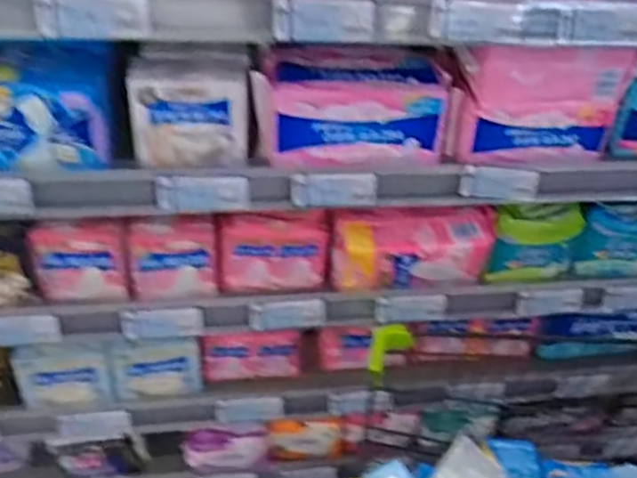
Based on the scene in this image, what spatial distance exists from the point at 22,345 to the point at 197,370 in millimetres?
229

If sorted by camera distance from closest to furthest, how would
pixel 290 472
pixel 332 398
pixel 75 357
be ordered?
pixel 75 357 → pixel 332 398 → pixel 290 472

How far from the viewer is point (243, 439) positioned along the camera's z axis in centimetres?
111.3

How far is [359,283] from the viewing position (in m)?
0.895

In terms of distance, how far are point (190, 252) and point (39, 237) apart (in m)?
0.174

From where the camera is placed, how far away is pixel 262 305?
89.5cm

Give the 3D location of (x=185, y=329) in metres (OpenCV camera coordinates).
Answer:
(-0.170, 0.117, 0.914)

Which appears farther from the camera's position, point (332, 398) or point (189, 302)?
point (332, 398)

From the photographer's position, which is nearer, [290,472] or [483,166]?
[483,166]

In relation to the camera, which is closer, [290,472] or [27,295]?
[27,295]

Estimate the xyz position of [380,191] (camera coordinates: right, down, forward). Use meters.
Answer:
(0.071, -0.054, 0.793)

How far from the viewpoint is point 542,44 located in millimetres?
678

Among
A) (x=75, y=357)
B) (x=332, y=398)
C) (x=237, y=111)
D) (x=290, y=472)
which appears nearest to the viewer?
(x=237, y=111)

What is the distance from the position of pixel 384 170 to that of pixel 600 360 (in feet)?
1.828

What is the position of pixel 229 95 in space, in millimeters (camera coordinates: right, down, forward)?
(-93, -150, 733)

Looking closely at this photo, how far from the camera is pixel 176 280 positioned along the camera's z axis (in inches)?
34.54

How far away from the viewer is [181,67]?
73.8 centimetres

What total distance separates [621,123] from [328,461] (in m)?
0.726

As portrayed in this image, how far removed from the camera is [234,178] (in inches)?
29.72

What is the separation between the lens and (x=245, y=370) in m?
1.051

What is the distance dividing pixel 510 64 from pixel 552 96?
78 millimetres

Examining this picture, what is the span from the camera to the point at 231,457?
1117mm

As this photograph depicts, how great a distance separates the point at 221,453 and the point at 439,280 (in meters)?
0.459
